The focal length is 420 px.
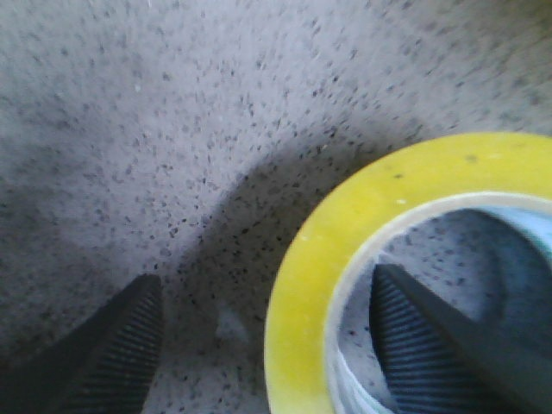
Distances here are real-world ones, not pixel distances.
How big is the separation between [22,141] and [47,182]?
0.02m

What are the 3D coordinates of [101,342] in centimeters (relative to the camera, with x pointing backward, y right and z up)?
(-7.7, -3.2, -2.8)

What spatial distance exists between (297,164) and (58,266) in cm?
10.4

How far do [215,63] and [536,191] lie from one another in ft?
0.39

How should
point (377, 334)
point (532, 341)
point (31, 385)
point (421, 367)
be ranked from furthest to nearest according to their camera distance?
point (532, 341)
point (377, 334)
point (421, 367)
point (31, 385)

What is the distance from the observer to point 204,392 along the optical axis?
16.0cm

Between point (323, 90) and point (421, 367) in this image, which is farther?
point (323, 90)

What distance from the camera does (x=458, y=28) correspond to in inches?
6.18

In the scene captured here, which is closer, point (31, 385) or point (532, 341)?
point (31, 385)

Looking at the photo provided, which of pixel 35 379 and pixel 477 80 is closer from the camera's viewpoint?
pixel 35 379

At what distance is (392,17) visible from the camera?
0.528 feet

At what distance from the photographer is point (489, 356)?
0.07 m

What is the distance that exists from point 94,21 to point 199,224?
0.10 m

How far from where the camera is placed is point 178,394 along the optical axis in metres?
0.16

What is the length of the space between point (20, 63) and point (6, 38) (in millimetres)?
13

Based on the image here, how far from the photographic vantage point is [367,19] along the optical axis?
6.40 inches

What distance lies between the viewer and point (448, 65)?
0.515 ft

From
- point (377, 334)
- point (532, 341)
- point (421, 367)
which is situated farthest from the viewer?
point (532, 341)

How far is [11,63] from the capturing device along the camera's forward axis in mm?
180

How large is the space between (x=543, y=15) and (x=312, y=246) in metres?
0.12

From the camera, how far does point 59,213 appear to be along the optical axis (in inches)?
6.74

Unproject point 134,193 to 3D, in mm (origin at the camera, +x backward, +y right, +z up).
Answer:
(-168, -56, -2)

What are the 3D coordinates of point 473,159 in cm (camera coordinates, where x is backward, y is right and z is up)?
(-11.0, 5.1, 0.7)
